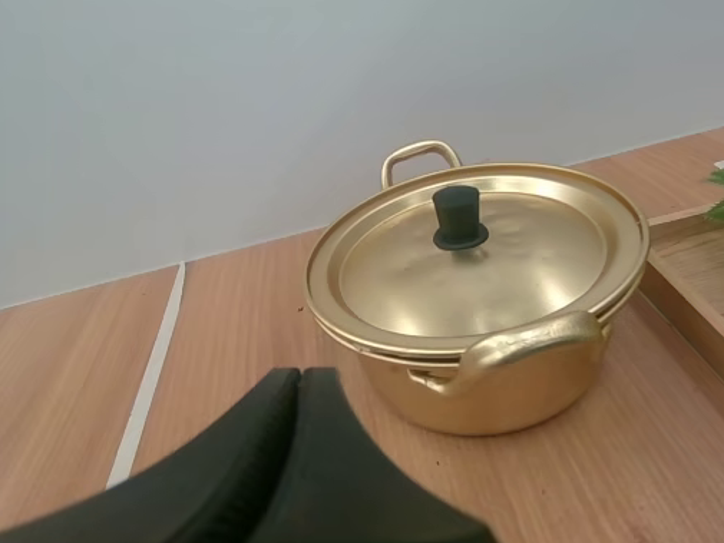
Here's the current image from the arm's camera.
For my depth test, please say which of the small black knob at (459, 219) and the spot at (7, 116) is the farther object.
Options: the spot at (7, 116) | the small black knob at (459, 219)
the spot at (7, 116)
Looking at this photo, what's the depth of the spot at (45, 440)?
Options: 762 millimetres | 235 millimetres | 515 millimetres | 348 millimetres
348 millimetres
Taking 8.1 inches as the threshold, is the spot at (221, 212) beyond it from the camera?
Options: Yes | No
Yes
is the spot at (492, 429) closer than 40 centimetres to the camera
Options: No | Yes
Yes
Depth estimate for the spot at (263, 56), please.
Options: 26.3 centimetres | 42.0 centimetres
42.0 centimetres
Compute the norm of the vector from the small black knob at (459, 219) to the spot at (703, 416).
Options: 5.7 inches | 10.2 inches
5.7 inches
